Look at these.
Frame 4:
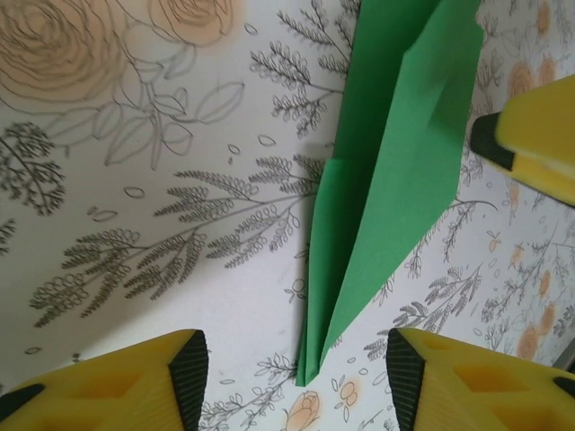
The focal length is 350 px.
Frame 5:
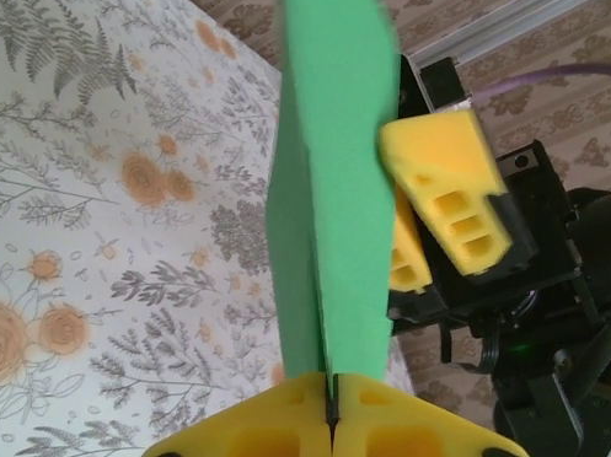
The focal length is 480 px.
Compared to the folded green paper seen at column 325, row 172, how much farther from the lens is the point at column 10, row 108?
17.9 cm
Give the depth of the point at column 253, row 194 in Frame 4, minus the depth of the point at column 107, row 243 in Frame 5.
-20.5 cm
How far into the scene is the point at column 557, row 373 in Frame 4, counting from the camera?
6.6 cm
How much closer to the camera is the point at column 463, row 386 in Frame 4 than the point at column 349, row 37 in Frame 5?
7.1 cm
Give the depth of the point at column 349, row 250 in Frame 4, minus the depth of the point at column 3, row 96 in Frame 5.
-15.2 cm
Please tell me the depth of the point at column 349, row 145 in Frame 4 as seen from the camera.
14.5 cm
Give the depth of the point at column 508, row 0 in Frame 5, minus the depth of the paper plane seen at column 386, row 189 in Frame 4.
59.0 cm
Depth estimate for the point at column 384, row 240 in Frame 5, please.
14.0 cm
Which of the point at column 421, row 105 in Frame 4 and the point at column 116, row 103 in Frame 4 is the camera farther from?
the point at column 421, row 105 in Frame 4
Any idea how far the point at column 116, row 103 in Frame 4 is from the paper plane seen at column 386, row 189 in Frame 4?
10.1 cm
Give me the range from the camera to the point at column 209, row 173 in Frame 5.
46.7 cm
